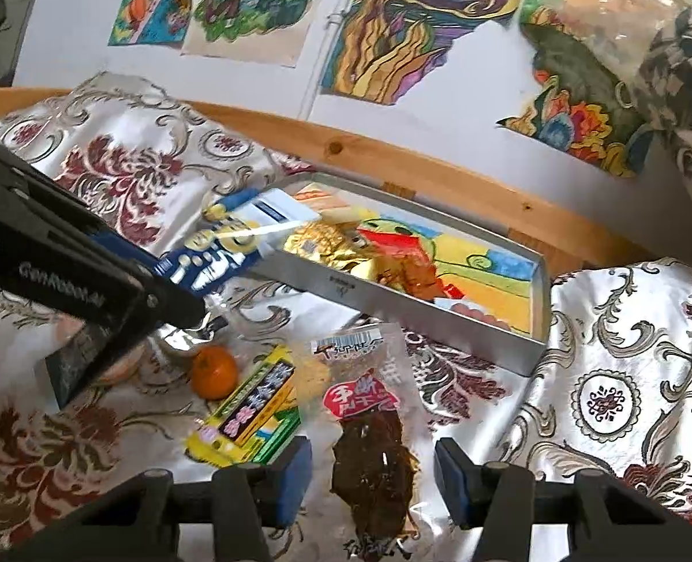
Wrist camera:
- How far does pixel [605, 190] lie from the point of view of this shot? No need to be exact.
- About 556 millimetres.
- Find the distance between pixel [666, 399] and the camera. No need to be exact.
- 253 millimetres or so.
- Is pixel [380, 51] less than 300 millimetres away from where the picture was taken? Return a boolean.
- False
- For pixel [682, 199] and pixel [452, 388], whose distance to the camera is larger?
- Pixel [682, 199], I'd say.
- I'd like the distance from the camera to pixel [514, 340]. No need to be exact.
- I'd estimate 324 millimetres.
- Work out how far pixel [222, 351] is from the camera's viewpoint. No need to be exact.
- Around 292 millimetres.
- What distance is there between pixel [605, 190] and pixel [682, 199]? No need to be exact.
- Around 140 millimetres.
